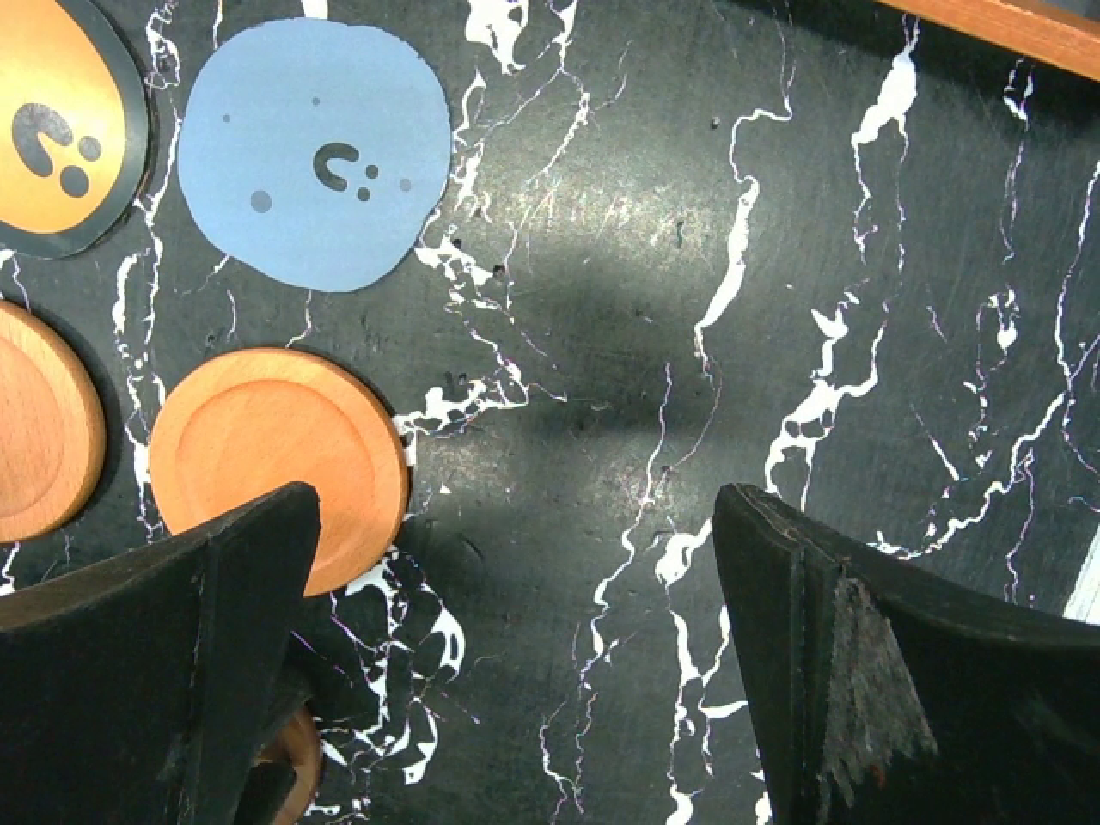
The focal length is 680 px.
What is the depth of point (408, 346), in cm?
22.7
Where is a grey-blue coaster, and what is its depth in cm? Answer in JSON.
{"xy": [315, 141], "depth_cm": 21.2}
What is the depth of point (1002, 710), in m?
0.058
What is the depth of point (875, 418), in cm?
22.6
